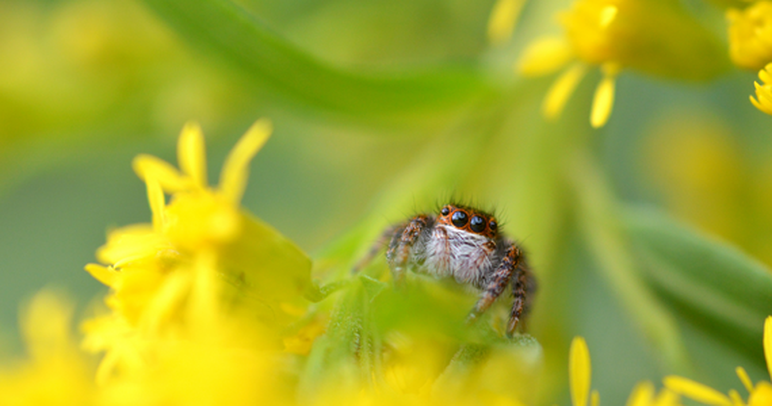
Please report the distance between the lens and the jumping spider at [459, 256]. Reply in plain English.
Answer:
The camera is separated from the jumping spider at [459, 256] by 4.5 cm.
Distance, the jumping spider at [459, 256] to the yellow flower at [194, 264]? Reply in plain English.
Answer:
From the jumping spider at [459, 256] to the yellow flower at [194, 264] it is 1.0 cm.
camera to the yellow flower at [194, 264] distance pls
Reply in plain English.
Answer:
From the viewpoint of this photo, the yellow flower at [194, 264] is 4.2 cm away.
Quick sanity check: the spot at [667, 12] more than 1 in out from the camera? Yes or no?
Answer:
Yes
